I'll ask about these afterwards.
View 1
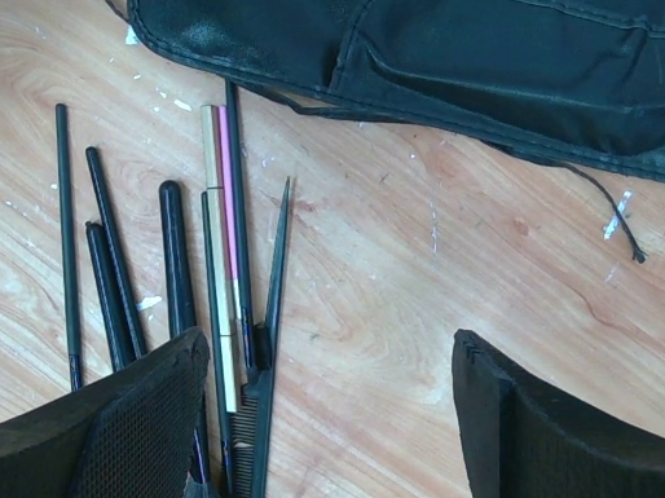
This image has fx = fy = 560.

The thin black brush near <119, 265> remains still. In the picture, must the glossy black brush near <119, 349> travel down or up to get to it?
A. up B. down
A

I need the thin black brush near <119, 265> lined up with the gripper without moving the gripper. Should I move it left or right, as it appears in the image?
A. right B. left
A

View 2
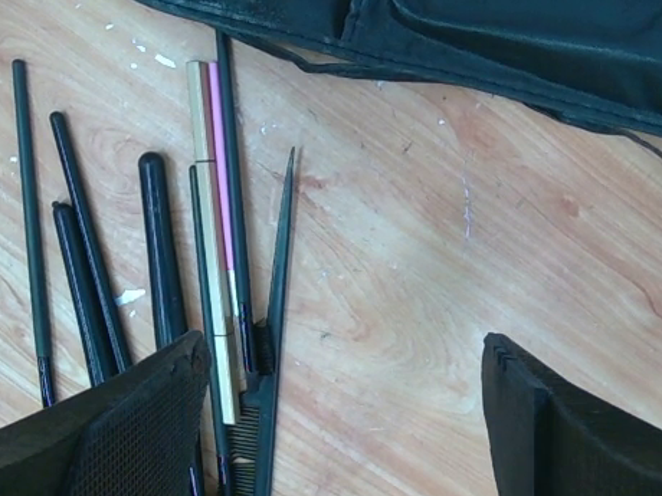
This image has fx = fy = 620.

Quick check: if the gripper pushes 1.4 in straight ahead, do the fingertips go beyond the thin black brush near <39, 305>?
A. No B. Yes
A

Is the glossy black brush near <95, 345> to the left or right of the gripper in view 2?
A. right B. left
B

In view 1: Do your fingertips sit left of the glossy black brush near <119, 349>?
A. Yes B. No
B

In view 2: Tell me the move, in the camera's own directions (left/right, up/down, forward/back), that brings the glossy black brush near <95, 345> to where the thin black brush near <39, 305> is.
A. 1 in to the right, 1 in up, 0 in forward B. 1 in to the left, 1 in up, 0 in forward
B

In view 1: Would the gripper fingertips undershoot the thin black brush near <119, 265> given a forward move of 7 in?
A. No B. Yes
A

